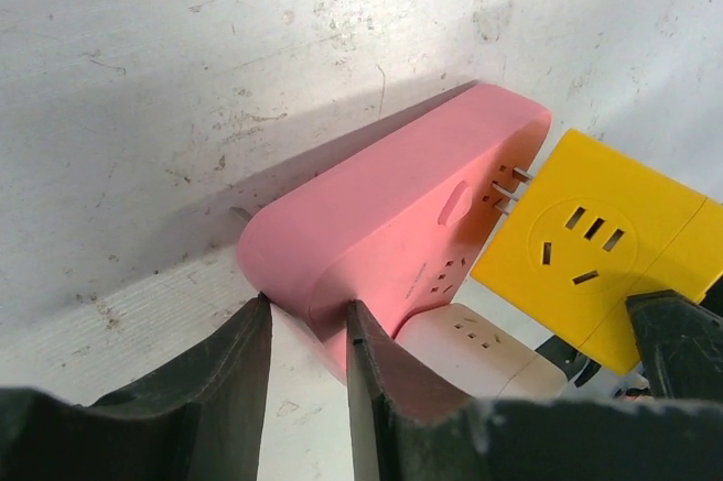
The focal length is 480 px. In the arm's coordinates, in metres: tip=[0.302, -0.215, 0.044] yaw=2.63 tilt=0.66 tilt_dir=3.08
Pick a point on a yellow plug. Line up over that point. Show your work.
Yellow plug: at (613, 233)
Spot straight below the gripper: (307, 307)
Error right in the image ≈ 0.085 m
Error up in the image ≈ 0.020 m
Image right, in the arm's axes = (cos(yaw), sin(yaw)) = (cos(2.63), sin(2.63)) = (-0.872, 0.490)
Image up, in the arm's axes = (-sin(yaw), cos(yaw)) = (-0.490, -0.872)
Move = error right × image right + error up × image up = 0.085 × (-0.872, 0.490) + 0.020 × (-0.490, -0.872) = (-0.084, 0.024) m
New position = tip + move = (0.302, -0.215) + (-0.084, 0.024) = (0.218, -0.191) m
Distance to move = √((-0.084)² + 0.024²) = 0.087 m
Lined up already (within 0.02 m)? 0.087 ≥ 0.02, so no
